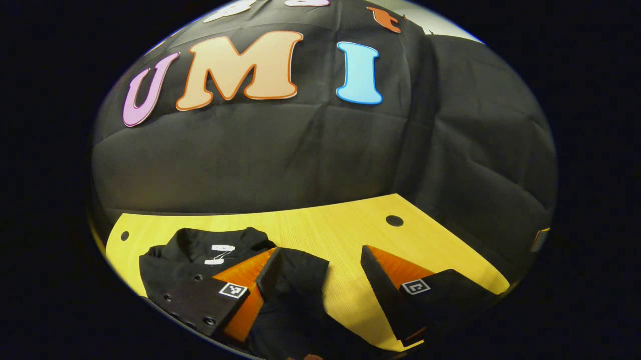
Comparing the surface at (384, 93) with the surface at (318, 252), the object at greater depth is the surface at (384, 93).
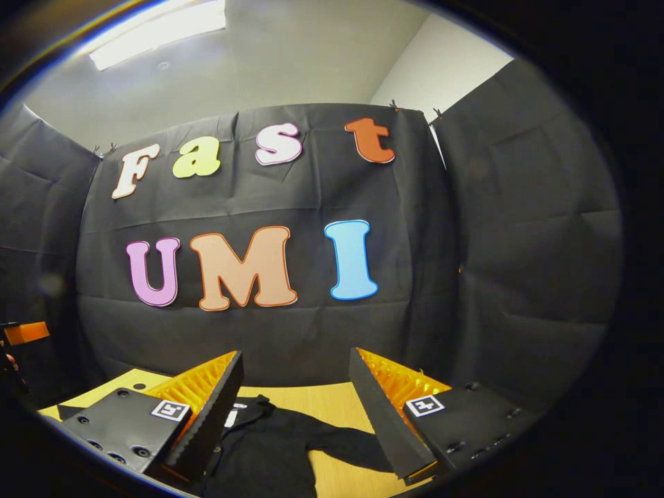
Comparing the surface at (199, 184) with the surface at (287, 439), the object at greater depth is the surface at (199, 184).
